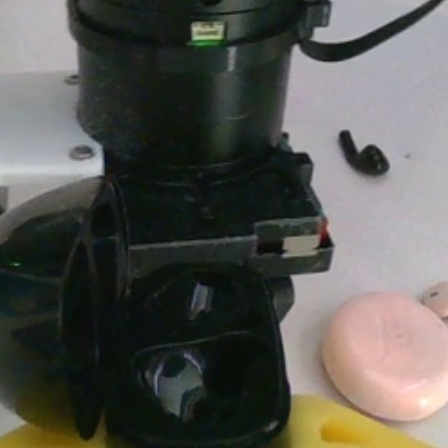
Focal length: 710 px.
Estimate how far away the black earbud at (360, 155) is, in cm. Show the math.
Actual span ≈ 2.7 cm
Endpoints: (340, 144), (388, 170)
Span in the image = √((388 - 340)² + (170 - 144)²) = 55 px
Distance from the camera = focal length · actual span / span in the image = 710 · 2.7 / 55 = 34.9 cm
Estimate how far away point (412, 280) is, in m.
0.299
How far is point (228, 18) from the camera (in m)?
0.156
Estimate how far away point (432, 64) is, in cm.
42.1
